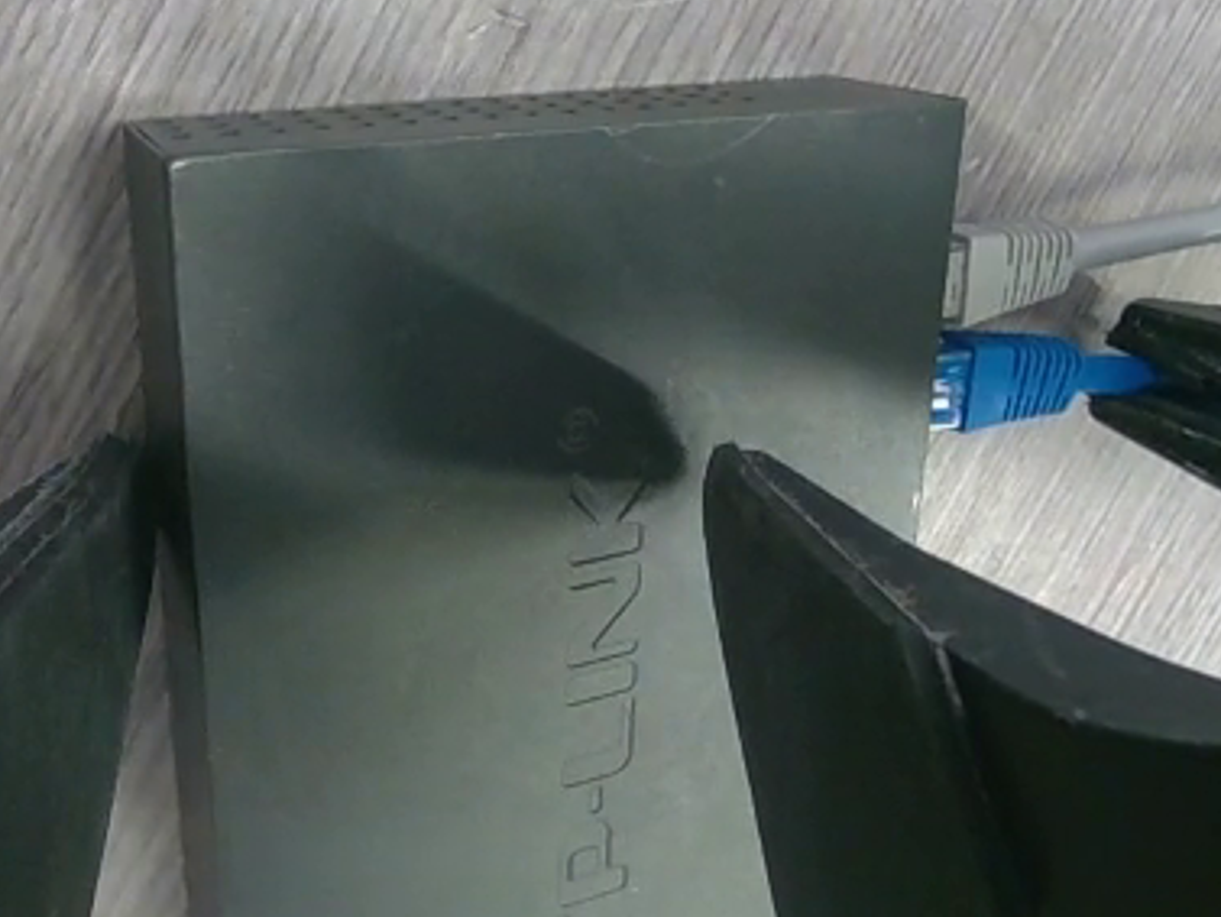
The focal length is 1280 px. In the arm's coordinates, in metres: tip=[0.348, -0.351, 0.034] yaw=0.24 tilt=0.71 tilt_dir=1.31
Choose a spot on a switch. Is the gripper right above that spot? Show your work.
Switch: pixel (523, 403)
Spot straight below the gripper: (431, 467)
Offset right in the picture ≈ 0.007 m
Offset up in the picture ≈ 0.010 m
Picture right, in the arm's axes = (cos(yaw), sin(yaw)) = (cos(0.24), sin(0.24)) = (0.971, 0.238)
Picture up, in the arm's axes = (-sin(yaw), cos(yaw)) = (-0.238, 0.971)
Move = offset right * picture right + offset up * picture up = 0.007 * (0.971, 0.238) + 0.010 * (-0.238, 0.971) = (0.004, 0.011) m
New position = tip + move = (0.348, -0.351) + (0.004, 0.011) = (0.352, -0.340) m
Distance to move = sqrt(0.004^2 + 0.011^2) = 0.012 m
Lined up (within 0.02 m)? 0.012 < 0.02, so yes
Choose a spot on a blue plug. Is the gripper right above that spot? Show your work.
Blue plug: pixel (1008, 377)
Spot straight below the gripper: (431, 467)
Offset right in the picture ≈ 0.089 m
Offset up in the picture ≈ 0.000 m
Picture right, in the arm's axes = (cos(yaw), sin(yaw)) = (cos(0.24), sin(0.24)) = (0.971, 0.238)
Picture up, in the arm's axes = (-sin(yaw), cos(yaw)) = (-0.238, 0.971)
Move = offset right * picture right + offset up * picture up = 0.089 * (0.971, 0.238) + 0.000 * (-0.238, 0.971) = (0.086, 0.021) m
New position = tip + move = (0.348, -0.351) + (0.086, 0.021) = (0.434, -0.330) m
Distance to move = sqrt(0.086^2 + 0.021^2) = 0.089 m
Lined up (within 0.02 m)? 0.089 >= 0.02, so no
